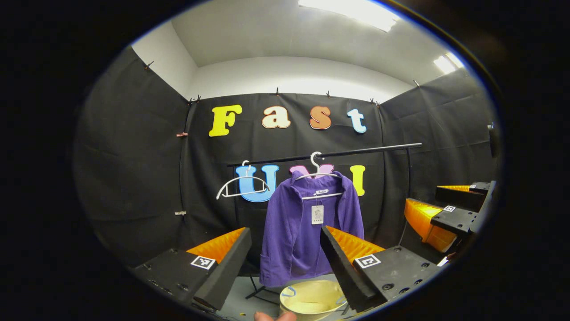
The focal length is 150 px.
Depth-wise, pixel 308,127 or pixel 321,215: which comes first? Pixel 321,215.
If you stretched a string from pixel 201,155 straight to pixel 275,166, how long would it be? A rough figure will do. The distance is about 0.63 m.
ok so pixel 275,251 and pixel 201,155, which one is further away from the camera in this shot Pixel 201,155 is the more distant one.
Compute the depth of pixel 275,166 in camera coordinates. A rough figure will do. 1.07 m, roughly.
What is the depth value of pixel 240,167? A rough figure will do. It's roughly 1.03 m from the lens.
